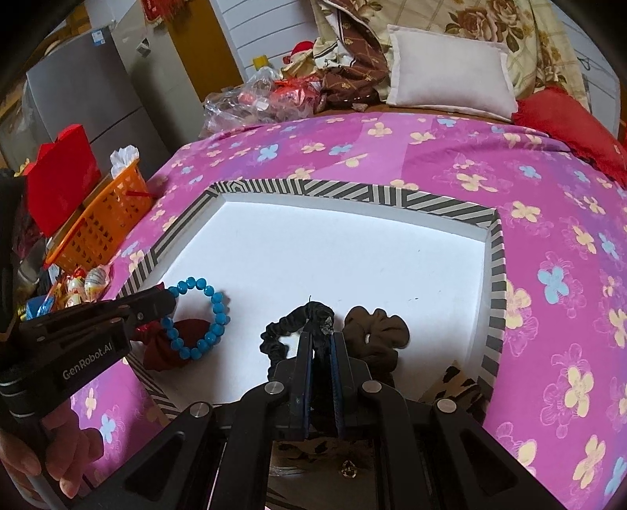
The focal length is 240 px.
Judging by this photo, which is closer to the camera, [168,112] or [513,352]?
[513,352]

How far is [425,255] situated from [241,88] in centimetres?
90.5

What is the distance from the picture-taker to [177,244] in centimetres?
26.6

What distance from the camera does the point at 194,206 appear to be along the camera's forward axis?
0.900 feet

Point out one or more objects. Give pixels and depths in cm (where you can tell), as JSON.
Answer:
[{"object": "tray", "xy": [353, 192], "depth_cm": 20.5}, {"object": "bed", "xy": [549, 220]}, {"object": "pouch", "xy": [157, 349], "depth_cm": 15.6}, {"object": "bracelet", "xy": [198, 318]}]

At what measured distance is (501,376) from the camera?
0.11m

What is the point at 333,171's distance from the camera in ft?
0.89

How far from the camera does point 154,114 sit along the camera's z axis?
1084 millimetres

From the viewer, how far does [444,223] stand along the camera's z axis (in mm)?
178

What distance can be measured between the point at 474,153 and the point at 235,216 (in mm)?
335

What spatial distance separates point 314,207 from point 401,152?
14.4 cm

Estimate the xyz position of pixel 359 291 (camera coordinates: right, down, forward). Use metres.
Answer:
(0.033, 0.009, 0.175)

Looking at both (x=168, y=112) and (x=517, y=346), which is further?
(x=168, y=112)

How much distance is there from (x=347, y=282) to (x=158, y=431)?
20.6cm

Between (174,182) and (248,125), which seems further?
(248,125)

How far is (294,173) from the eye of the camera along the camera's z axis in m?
0.32

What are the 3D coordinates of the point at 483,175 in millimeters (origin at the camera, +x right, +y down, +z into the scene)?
(207, -128, 225)

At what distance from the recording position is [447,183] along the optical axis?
9.10 inches
